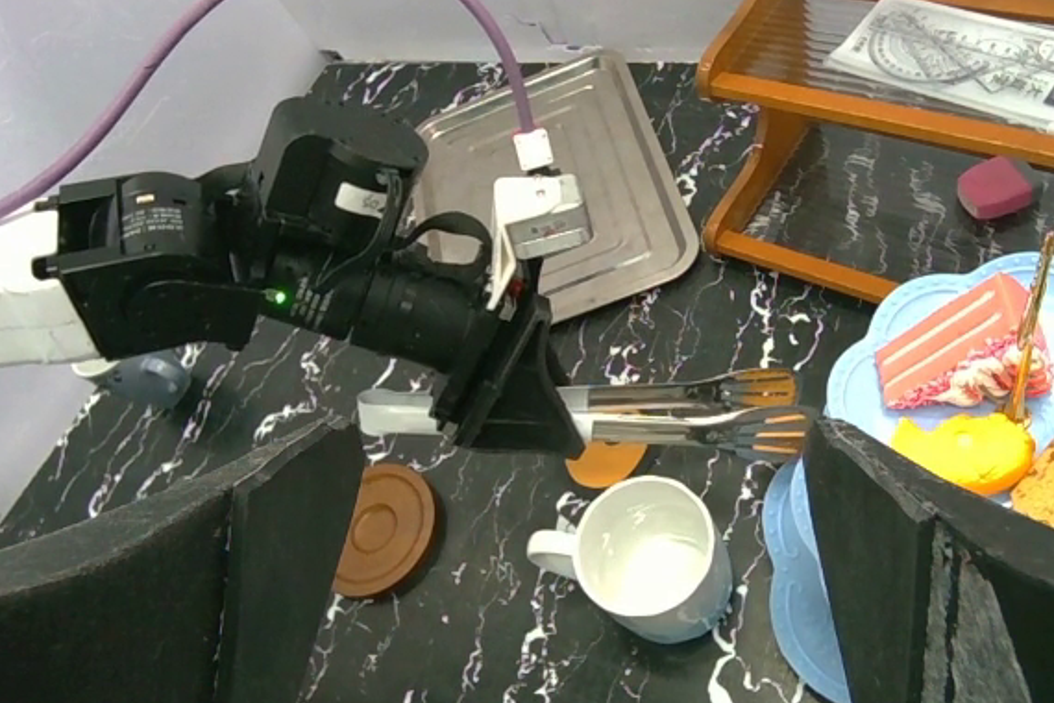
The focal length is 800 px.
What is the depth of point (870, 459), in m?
0.12
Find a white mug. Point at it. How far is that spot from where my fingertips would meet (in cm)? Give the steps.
Where the fingertips would meet: at (576, 435), depth: about 14.9 cm
White mug: at (642, 554), depth: about 53.1 cm
Ahead = object depth - fingertip depth = 53.1 - 14.9 = 38.2 cm
Right of the fingertips: about 2.3 cm
Down from the fingertips: about 12.4 cm
Straight-line distance = sqrt(ahead^2 + right^2 + down^2) = sqrt(38.2^2 + 2.3^2 + 12.4^2) = 40.2 cm
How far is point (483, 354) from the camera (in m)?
0.43
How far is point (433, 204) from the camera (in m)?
0.84
